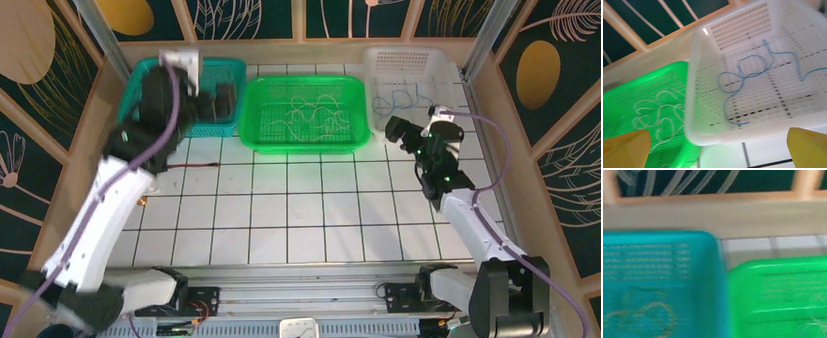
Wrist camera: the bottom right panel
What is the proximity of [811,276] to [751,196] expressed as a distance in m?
0.183

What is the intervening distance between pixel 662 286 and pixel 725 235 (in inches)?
6.59

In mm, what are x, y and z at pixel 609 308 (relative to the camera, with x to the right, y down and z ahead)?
(-177, 91, 527)

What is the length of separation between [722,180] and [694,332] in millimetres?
260

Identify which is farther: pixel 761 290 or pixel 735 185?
pixel 735 185

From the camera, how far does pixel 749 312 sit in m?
0.516

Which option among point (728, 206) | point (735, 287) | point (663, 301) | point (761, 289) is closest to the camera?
point (735, 287)

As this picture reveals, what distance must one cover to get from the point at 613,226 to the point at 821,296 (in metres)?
0.394

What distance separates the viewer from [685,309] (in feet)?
1.733

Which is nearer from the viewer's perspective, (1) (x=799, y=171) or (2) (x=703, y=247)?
(2) (x=703, y=247)

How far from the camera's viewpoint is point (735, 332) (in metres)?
0.400

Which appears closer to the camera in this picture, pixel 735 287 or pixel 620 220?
pixel 735 287

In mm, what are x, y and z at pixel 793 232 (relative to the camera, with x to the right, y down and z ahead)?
(162, -43, 648)

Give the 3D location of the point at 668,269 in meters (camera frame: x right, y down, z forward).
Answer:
(-0.082, 0.027, 0.550)

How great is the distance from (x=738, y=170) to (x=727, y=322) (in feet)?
0.867

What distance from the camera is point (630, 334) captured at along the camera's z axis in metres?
0.495

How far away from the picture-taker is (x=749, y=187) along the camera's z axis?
0.560 metres

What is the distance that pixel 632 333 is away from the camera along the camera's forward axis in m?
0.496

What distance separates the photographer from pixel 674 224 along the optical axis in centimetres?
60.4

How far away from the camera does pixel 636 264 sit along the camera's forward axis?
0.539 m

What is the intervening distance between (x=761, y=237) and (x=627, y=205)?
0.885 ft

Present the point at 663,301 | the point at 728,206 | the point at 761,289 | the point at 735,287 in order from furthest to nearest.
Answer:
1. the point at 728,206
2. the point at 663,301
3. the point at 761,289
4. the point at 735,287

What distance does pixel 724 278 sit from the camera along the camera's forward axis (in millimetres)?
449
